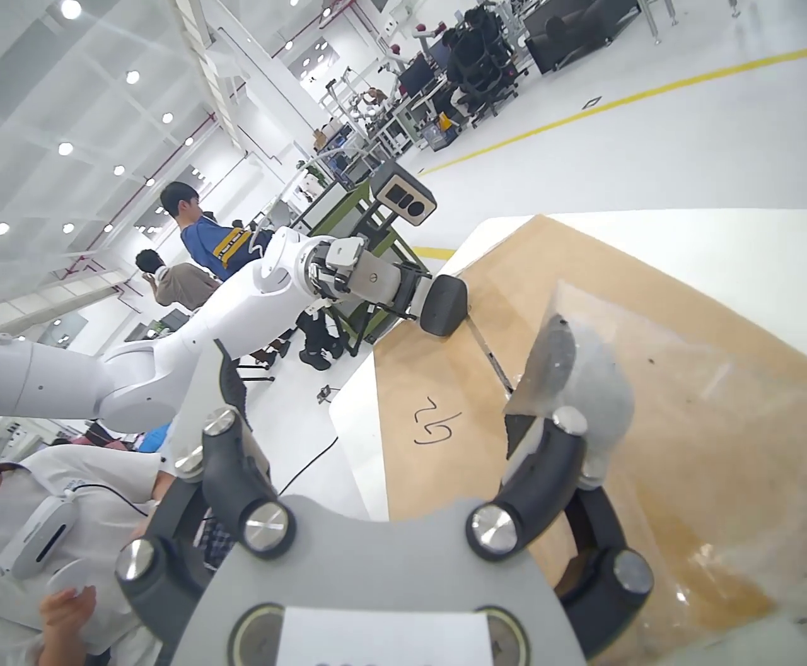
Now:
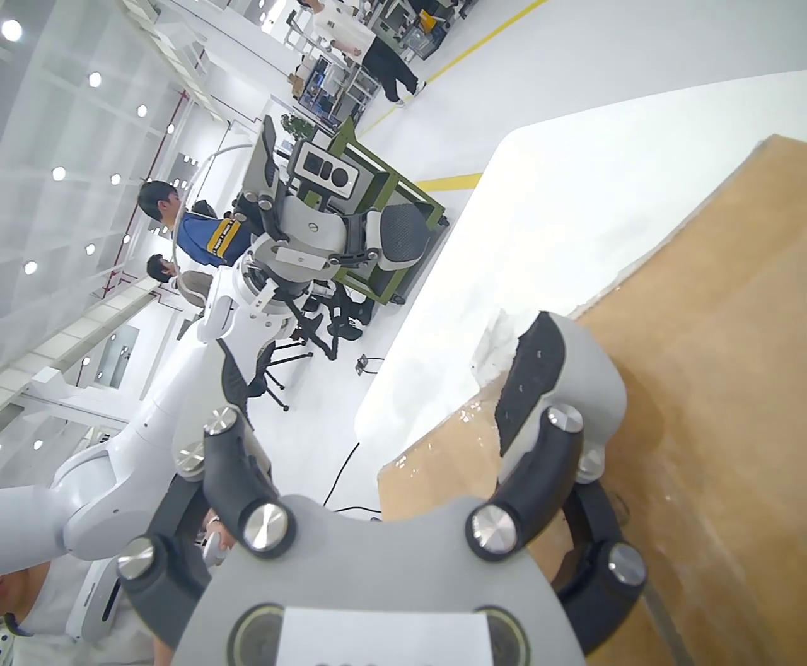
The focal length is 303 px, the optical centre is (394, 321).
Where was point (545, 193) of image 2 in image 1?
hidden
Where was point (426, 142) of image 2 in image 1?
hidden
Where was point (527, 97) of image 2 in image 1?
[509, 201]
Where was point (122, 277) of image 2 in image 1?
[89, 264]
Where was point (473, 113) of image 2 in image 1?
[465, 202]
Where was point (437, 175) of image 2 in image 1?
[426, 244]
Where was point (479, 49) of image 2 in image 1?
[479, 155]
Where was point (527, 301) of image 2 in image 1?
hidden
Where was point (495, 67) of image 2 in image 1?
[489, 172]
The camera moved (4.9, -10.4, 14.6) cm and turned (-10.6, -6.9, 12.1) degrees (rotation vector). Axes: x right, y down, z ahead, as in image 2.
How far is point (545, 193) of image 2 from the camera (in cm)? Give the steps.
Same point in image 1: hidden, so can't triangulate
Depth by eye: about 37.3 cm
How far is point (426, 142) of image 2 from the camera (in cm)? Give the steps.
Same point in image 1: hidden, so can't triangulate
Depth by eye: about 258.2 cm
